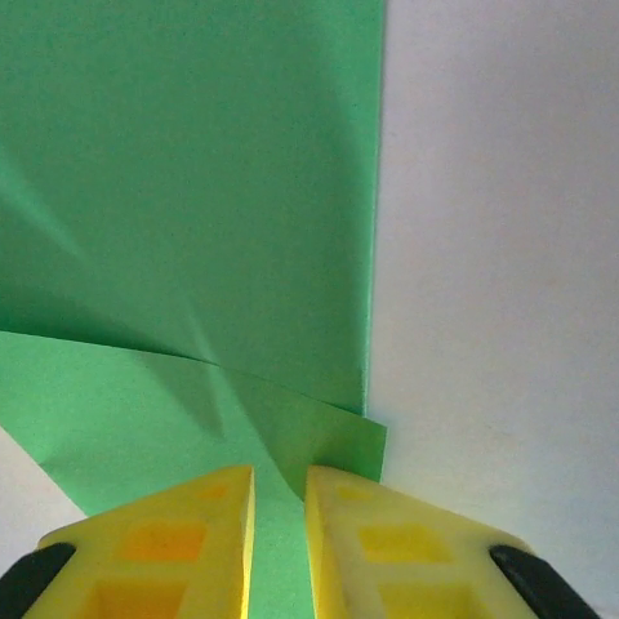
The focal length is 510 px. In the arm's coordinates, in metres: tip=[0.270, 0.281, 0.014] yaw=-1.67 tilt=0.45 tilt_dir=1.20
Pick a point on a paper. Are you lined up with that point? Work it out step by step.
Paper: at (125, 194)
Going straight down, the gripper lands at: (288, 485)
Gap right in the image ≈ -0.032 m
Gap up in the image ≈ 0.052 m
Image right, in the arm's axes = (cos(yaw), sin(yaw)) = (cos(-1.67), sin(-1.67)) = (-0.099, -0.995)
Image up, in the arm's axes = (-sin(yaw), cos(yaw)) = (0.995, -0.099)
Move = gap right × image right + gap up × image up = -0.032 × (-0.099, -0.995) + 0.052 × (0.995, -0.099) = (0.055, 0.027) m
New position = tip + move = (0.270, 0.281) + (0.055, 0.027) = (0.325, 0.308) m
Distance to move = √(0.055² + 0.027²) = 0.061 m
Lined up (within 0.02 m)? 0.061 ≥ 0.02, so no
